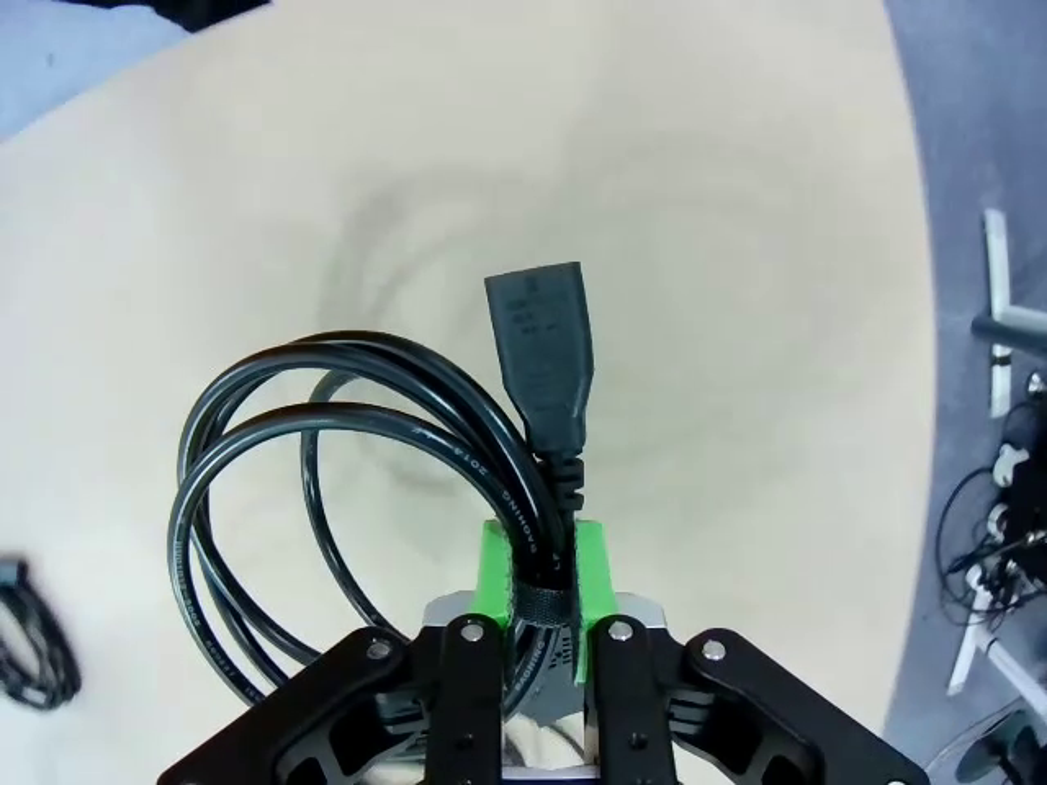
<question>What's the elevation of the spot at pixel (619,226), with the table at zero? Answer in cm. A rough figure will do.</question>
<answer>0</answer>
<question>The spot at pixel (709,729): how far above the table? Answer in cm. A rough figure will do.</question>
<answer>17</answer>
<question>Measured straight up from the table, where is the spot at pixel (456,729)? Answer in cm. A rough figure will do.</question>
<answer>18</answer>
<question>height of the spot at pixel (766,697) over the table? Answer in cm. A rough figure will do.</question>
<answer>17</answer>
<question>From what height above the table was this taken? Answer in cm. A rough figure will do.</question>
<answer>24</answer>
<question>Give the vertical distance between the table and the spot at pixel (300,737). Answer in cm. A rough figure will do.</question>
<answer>18</answer>
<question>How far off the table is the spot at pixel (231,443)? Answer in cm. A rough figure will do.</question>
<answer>11</answer>
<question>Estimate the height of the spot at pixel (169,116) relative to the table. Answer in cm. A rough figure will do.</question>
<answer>0</answer>
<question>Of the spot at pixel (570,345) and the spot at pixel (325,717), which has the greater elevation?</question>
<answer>spot at pixel (325,717)</answer>
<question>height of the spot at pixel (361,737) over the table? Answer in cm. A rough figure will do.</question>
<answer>17</answer>
